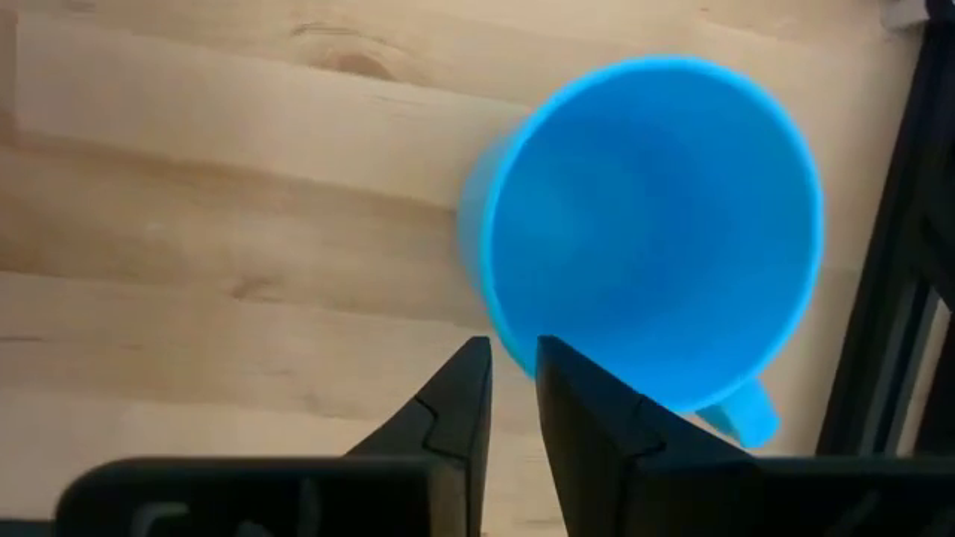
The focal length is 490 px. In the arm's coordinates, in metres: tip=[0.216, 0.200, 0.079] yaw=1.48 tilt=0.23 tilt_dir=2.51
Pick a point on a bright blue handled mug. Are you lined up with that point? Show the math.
Bright blue handled mug: at (642, 211)
Going straight down, the gripper lands at: (474, 279)
Offset right in the picture ≈ 0.064 m
Offset up in the picture ≈ 0.029 m
Picture right, in the arm's axes = (cos(yaw), sin(yaw)) = (cos(1.48), sin(1.48)) = (0.091, 0.996)
Picture up, in the arm's axes = (-sin(yaw), cos(yaw)) = (-0.996, 0.091)
Move = offset right × picture right + offset up × picture up = 0.064 × (0.091, 0.996) + 0.029 × (-0.996, 0.091) = (-0.023, 0.066) m
Target = tip + move = (0.216, 0.200) + (-0.023, 0.066) = (0.193, 0.266) m
Length of the move = √((-0.023)² + 0.066²) = 0.070 m
Lined up (within 0.02 m)? 0.070 ≥ 0.02, so no
